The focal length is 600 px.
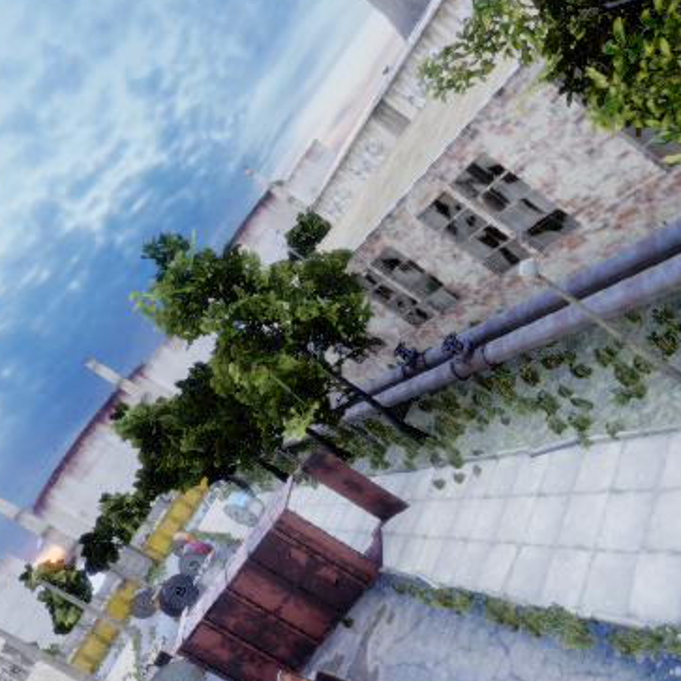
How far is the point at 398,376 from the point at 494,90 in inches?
449

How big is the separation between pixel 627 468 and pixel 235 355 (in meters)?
9.97

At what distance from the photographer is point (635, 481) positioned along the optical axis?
9750 millimetres

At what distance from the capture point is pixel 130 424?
51.4m

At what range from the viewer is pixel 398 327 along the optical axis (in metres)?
23.5

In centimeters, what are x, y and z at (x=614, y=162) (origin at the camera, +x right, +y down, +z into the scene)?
(588, -384, 1231)

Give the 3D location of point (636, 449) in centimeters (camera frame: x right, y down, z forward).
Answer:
(502, 180, 1012)

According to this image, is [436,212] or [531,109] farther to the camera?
[436,212]

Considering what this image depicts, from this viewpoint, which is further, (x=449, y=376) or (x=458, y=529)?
(x=449, y=376)

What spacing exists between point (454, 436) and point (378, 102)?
33.9 m

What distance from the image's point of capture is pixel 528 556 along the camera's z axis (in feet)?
36.7

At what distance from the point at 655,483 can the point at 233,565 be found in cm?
1201

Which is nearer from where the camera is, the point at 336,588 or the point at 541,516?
the point at 541,516

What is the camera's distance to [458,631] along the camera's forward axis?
11.9m

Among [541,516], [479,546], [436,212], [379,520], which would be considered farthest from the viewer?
[436,212]

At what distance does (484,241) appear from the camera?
2581cm

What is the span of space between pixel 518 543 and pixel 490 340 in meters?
5.33

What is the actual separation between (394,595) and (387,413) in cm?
494

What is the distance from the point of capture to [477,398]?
1654 cm

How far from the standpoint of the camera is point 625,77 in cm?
542

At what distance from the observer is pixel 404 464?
63.8 ft

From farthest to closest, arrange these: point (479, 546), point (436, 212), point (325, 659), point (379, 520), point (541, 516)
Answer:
point (436, 212) > point (379, 520) > point (325, 659) > point (479, 546) > point (541, 516)

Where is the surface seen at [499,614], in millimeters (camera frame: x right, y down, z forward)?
(2785, 4681, 10733)
